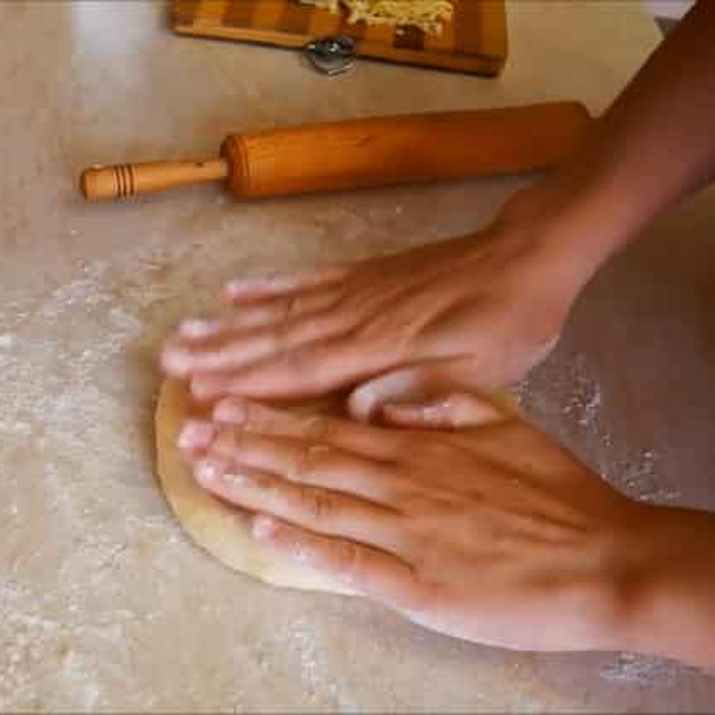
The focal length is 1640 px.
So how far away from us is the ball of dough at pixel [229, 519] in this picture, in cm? The camera is 73.8 cm from the ball of dough at pixel [229, 519].
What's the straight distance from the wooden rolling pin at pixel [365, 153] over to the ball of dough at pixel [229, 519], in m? Around 0.266 m, point to point.
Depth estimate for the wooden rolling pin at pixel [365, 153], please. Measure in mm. Looks like 908 mm.
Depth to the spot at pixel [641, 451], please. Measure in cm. Around 79.6 cm.
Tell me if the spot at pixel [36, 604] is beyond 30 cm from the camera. Yes.
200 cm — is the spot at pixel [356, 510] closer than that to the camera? Yes.
